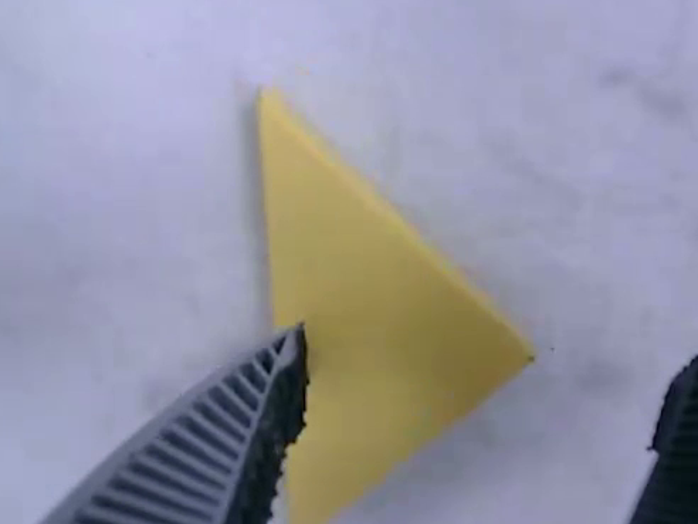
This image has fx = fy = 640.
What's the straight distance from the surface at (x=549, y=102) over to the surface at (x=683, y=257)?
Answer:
4 cm
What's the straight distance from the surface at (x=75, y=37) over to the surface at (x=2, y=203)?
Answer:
4 cm
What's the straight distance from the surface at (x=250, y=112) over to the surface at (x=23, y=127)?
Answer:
4 cm
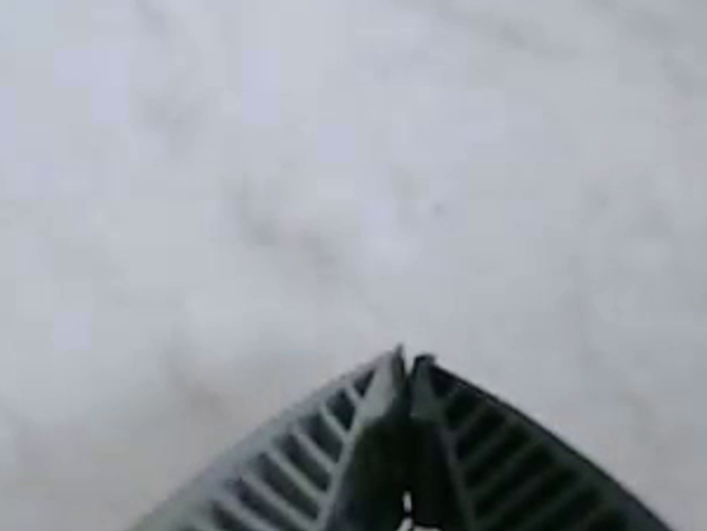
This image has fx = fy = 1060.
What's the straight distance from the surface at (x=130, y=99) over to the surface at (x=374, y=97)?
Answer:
4 cm
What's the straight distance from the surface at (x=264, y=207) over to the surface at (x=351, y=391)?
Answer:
4 cm
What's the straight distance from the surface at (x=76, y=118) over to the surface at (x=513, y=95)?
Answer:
6 cm
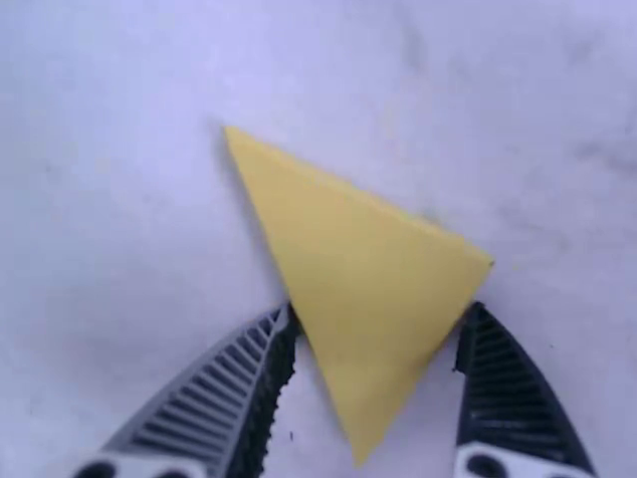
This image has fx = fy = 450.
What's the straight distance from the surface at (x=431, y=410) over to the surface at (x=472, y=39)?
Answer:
10 cm
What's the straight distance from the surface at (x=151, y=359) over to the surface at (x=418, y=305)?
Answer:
8 cm
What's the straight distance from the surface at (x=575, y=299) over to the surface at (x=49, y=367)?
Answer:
15 cm
